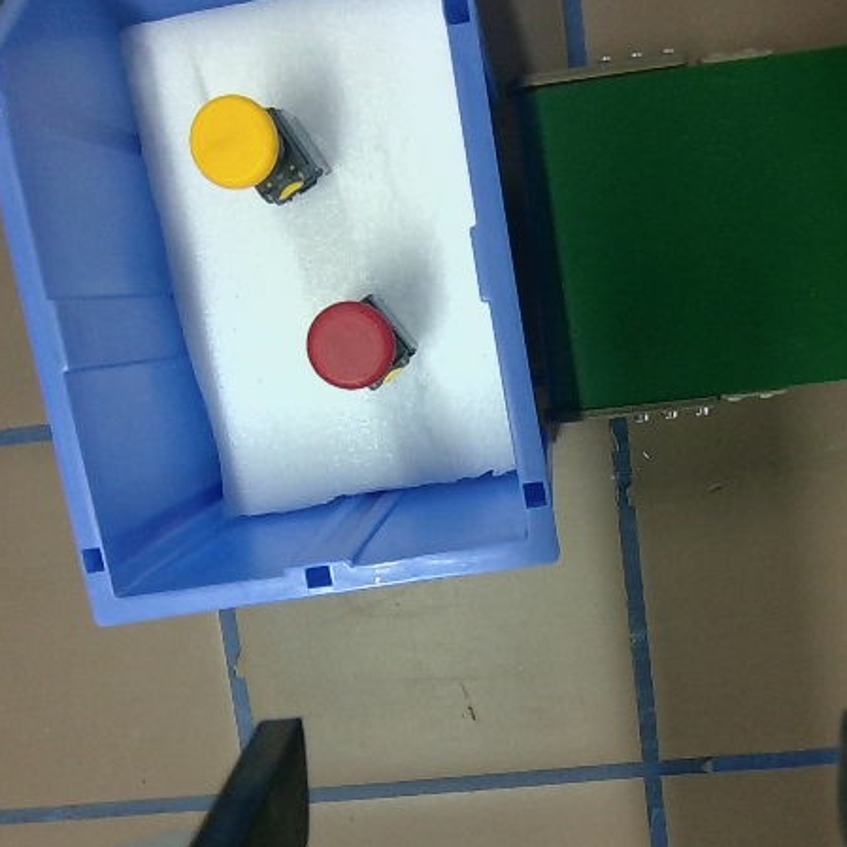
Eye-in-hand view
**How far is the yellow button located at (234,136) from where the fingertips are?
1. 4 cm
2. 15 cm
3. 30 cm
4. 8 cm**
3

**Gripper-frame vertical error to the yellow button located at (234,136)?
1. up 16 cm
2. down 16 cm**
1

